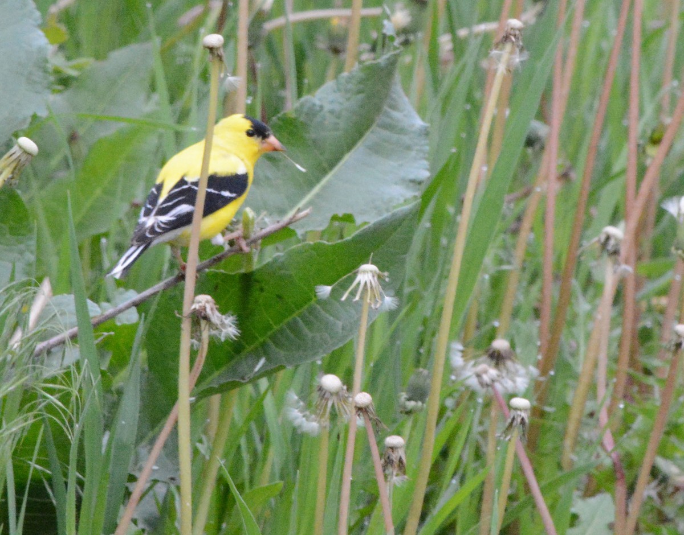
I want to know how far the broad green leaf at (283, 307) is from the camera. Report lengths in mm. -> about 674 mm
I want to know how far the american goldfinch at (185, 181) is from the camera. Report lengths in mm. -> about 800 mm
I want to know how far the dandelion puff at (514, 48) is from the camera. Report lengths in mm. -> about 590 mm
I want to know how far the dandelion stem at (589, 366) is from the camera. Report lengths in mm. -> about 819 mm
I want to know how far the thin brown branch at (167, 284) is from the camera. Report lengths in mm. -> about 659 mm
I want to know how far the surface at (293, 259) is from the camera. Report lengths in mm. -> about 655 mm
